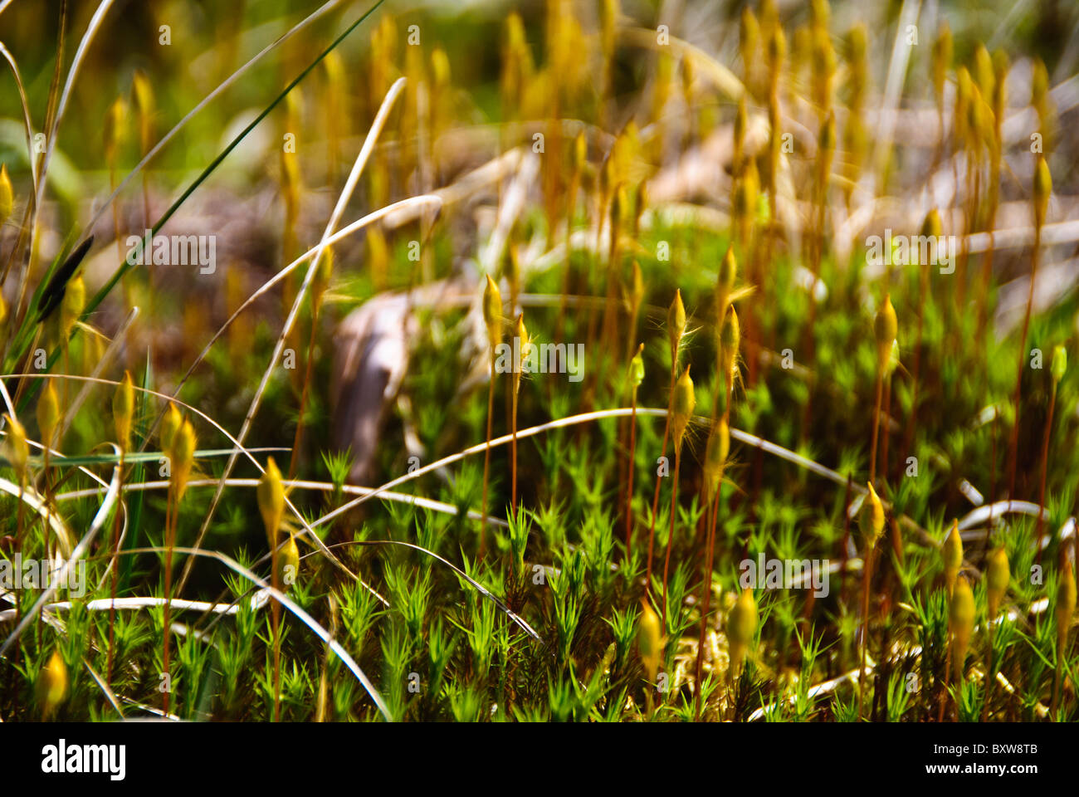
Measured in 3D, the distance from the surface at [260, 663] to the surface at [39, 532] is 34mm.
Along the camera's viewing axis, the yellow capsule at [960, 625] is 134mm out.
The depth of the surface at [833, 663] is 161mm.
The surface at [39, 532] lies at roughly 157mm from the camera.
